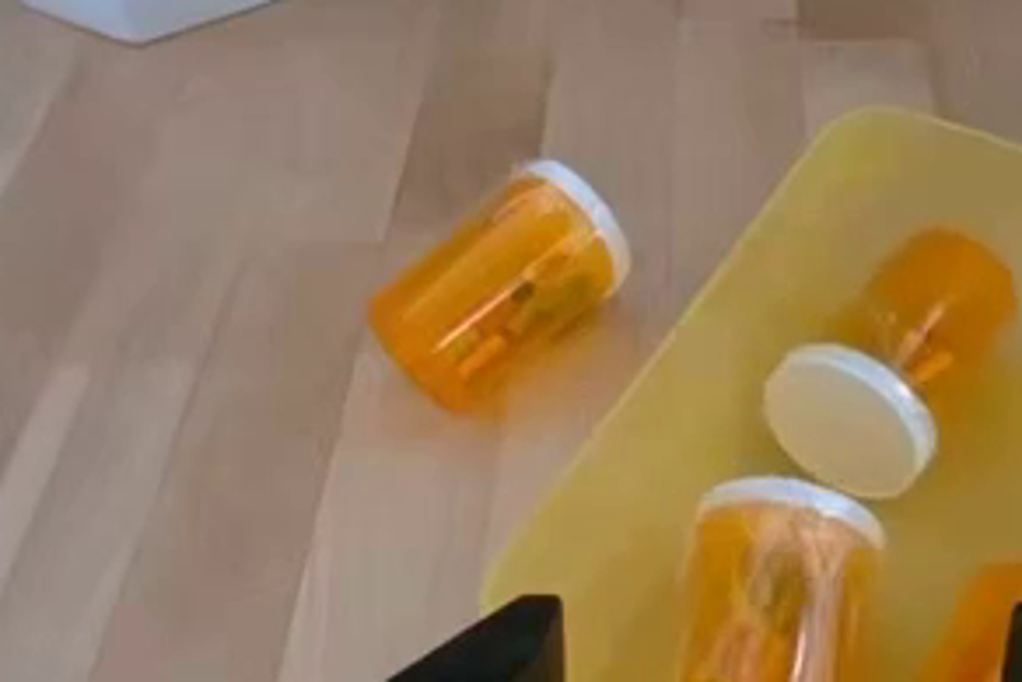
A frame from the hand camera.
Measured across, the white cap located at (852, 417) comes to 4.3 cm.
